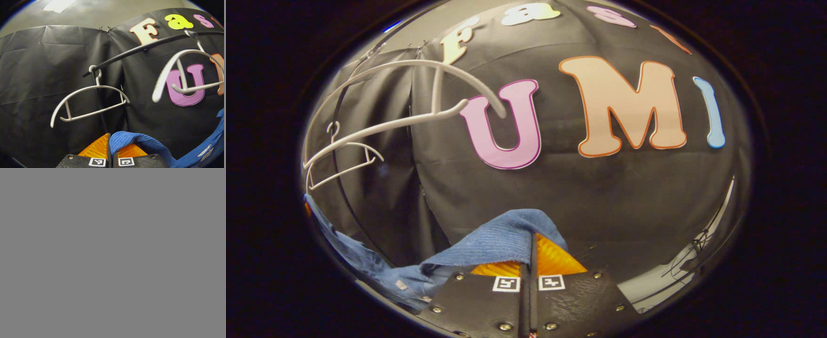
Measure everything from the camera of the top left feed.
Roughly how far is the black rail located at x=146, y=46 from the spot at pixel x=152, y=124 in the actual scene? Reply in plain English.

I'd say 24.1 inches.

Which is closer to the camera if you compare the spot at pixel x=133, y=49 and the spot at pixel x=143, y=53? Reply in plain English.

The nearer one is the spot at pixel x=133, y=49.

Report the depth value at the spot at pixel x=152, y=124. Reply in plain English.

22.6 inches from the camera.

Estimate depth: the black rail located at x=146, y=46. Reply in plain English.

Roughly 9.1 inches from the viewpoint.

Give an estimate of the distance between the spot at pixel x=143, y=53 and the spot at pixel x=66, y=147. Reply in plain English.

Roughly 34.5 inches in a straight line.

Using depth, how far is the spot at pixel x=112, y=23 from the spot at pixel x=133, y=49? Reply in plain English.

Estimated: 39.8 inches.

How far does the spot at pixel x=66, y=147 lie from the point of view of this shot? Reply in plain English.

That's 13.2 inches.

